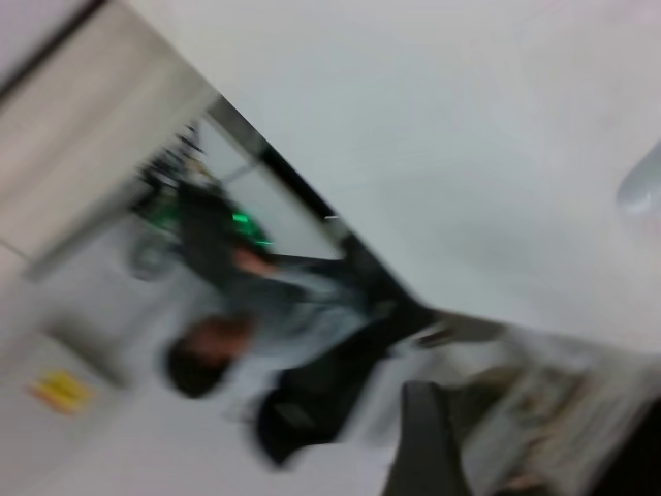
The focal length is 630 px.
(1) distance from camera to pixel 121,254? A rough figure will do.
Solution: 10 feet
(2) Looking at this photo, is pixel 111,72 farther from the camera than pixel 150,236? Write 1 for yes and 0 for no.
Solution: 0
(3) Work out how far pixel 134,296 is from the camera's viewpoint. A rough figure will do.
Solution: 10 feet
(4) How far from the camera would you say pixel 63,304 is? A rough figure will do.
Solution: 10 feet
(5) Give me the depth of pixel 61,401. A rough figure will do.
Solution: 9 feet
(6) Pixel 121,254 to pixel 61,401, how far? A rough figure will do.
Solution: 2 feet
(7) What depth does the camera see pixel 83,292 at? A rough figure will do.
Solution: 10 feet
